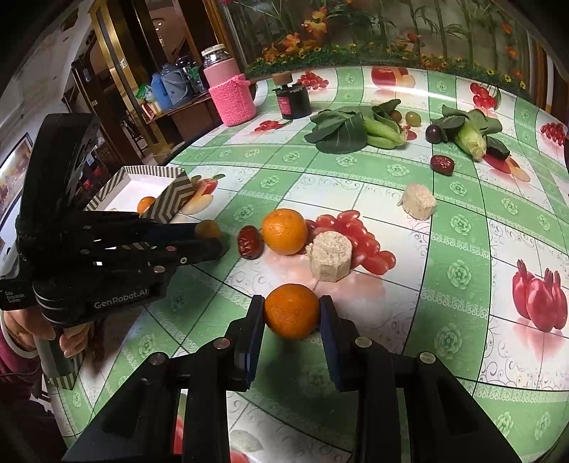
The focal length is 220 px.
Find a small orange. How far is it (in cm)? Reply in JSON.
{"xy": [292, 310], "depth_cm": 10.3}
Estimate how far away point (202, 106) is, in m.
1.13
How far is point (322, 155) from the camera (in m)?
0.24
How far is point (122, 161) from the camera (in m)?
2.63
